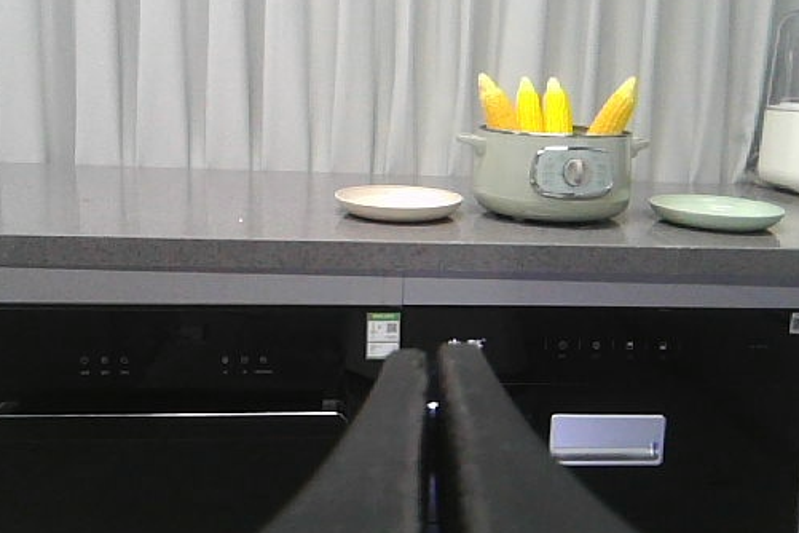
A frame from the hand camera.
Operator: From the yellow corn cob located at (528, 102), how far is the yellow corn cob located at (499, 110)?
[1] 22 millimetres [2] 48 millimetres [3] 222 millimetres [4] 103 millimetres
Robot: 2
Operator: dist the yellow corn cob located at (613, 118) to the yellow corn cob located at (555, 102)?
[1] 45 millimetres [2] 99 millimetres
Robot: 2
